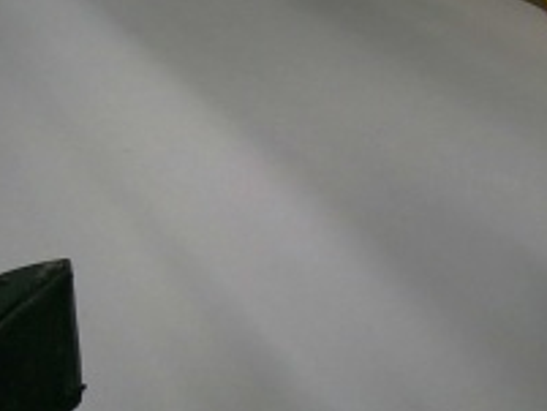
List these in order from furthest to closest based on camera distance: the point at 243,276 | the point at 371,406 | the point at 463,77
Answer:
the point at 463,77, the point at 243,276, the point at 371,406

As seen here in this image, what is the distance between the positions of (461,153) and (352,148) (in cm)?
3.6

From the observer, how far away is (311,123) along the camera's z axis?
211 millimetres

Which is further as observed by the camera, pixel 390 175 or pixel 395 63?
pixel 395 63

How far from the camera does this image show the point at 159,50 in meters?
0.25

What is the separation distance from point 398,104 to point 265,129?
0.05 meters

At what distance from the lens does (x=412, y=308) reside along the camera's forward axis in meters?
0.16

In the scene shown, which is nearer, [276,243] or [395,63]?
[276,243]

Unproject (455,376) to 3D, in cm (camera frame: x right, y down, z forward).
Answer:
(4.6, 4.3, 14.5)

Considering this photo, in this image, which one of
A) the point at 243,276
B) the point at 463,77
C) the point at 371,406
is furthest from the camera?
the point at 463,77

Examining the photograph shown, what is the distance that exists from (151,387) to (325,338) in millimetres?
48

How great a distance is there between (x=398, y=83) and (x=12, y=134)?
14.8 cm

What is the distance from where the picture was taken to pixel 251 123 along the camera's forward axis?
21.6cm

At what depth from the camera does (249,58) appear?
24.1 cm

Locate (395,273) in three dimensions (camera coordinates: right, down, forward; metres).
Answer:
(0.035, 0.020, 0.167)

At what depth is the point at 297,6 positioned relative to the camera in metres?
0.26

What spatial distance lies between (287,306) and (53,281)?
0.295 feet

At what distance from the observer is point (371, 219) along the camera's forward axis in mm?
181

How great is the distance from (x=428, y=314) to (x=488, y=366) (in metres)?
0.02

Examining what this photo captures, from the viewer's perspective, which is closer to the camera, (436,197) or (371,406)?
(371,406)

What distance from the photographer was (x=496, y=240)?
0.17 metres

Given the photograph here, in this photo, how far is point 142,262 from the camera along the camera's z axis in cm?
18.5

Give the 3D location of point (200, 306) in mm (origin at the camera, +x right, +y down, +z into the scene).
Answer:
(-21, 29, 171)
